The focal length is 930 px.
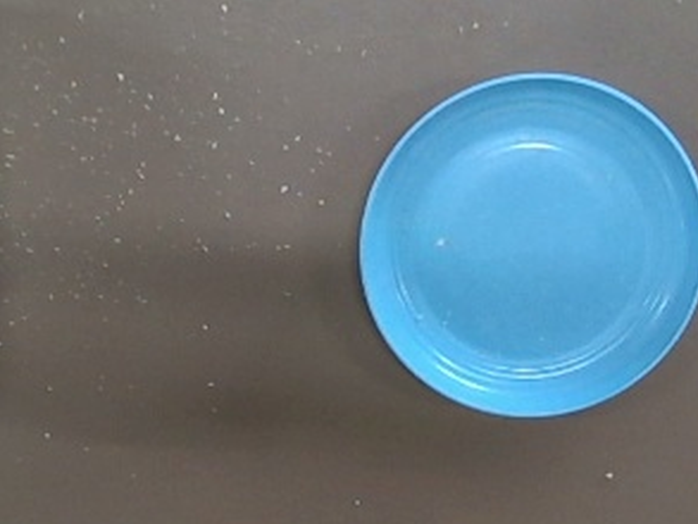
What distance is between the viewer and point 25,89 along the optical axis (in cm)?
53.4

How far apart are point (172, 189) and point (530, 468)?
27.7cm

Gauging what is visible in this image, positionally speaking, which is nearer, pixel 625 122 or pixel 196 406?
pixel 625 122

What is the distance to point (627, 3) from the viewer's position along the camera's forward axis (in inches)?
20.28

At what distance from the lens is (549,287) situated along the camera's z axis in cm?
54.0

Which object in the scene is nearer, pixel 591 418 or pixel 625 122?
pixel 625 122

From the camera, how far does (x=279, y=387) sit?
565mm

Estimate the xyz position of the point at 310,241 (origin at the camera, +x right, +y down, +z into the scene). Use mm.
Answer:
(-22, -11, 547)

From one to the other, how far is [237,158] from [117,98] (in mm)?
74

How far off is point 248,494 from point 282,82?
25.4cm

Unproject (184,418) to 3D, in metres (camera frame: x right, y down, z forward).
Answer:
(-0.101, 0.097, 0.571)

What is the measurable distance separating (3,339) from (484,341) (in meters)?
0.290

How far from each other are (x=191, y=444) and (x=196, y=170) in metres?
0.170

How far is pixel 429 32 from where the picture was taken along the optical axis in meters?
0.522

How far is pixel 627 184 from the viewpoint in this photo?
0.525m

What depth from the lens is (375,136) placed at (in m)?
0.534

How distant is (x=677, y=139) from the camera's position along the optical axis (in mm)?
529

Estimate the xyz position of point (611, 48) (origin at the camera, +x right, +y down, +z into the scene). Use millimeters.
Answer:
(148, -120, 520)

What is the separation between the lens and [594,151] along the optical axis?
522 millimetres

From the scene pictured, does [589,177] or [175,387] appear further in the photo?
[175,387]

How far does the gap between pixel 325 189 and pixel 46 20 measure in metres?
0.180
